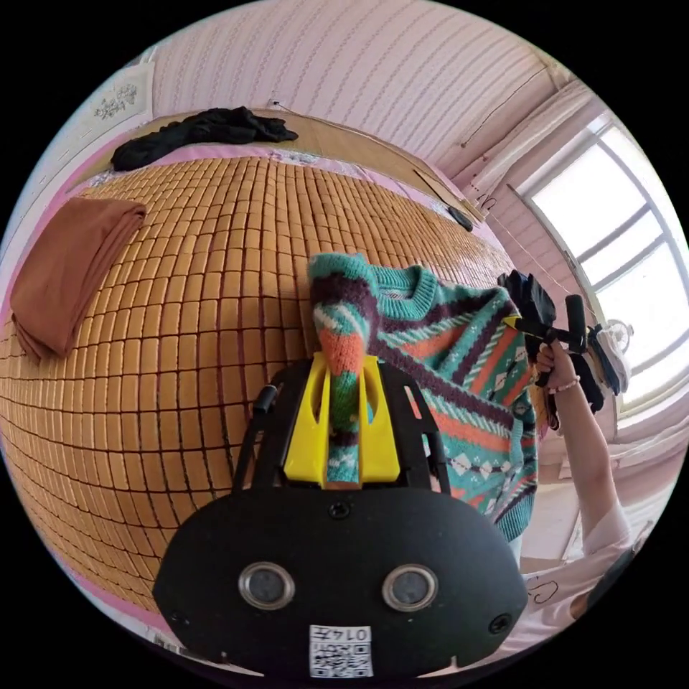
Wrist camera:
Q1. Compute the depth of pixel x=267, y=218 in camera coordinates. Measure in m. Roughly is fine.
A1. Looks like 0.28 metres.

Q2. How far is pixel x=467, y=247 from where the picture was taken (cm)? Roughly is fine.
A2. It's 62 centimetres away.

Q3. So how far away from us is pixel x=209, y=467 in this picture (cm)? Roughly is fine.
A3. I'd say 15 centimetres.

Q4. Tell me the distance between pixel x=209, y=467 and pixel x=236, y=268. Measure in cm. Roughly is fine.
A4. Looks like 24 centimetres.

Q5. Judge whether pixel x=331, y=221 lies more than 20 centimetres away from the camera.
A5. yes

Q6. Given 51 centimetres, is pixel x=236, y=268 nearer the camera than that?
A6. yes

